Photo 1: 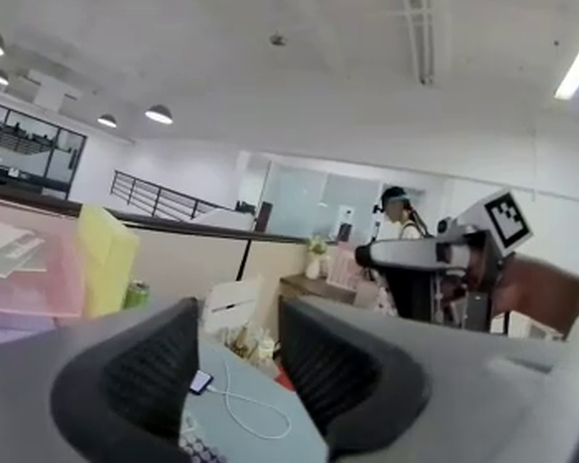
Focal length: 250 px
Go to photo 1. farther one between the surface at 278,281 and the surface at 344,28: The surface at 344,28
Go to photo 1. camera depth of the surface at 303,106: 3.73 meters
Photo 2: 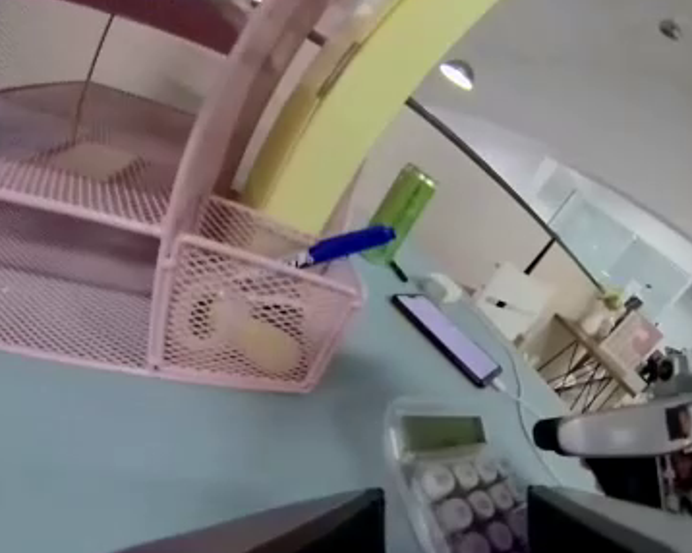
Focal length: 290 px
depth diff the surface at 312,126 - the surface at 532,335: -1.09 meters
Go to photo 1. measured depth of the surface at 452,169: 2.98 meters
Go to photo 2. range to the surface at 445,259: 0.82 meters
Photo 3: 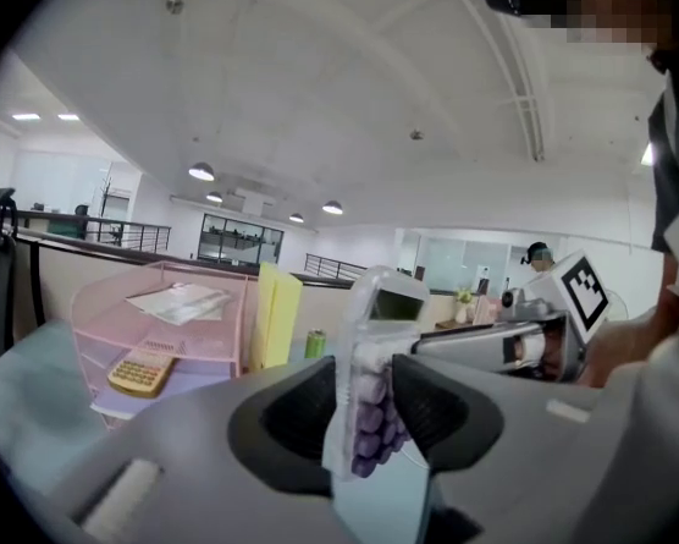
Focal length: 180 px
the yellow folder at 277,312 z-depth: 0.27 meters
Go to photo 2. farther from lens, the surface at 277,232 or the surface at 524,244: The surface at 524,244
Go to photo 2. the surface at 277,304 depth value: 0.15 meters
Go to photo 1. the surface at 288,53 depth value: 3.27 meters
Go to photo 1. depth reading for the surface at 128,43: 2.98 meters
